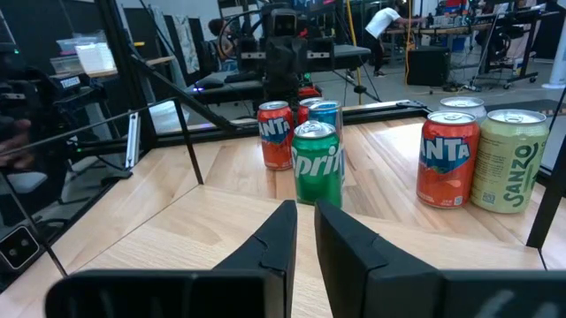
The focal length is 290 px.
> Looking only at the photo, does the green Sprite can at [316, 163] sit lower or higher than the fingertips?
The green Sprite can at [316, 163] is higher in the photo.
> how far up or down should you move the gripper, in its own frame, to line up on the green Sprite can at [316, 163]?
Go 6.8 cm down.
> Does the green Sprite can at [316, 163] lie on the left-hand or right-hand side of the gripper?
That's right.
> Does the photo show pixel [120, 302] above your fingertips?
No.
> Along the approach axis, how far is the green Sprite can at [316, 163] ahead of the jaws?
Approximately 22.6 cm.
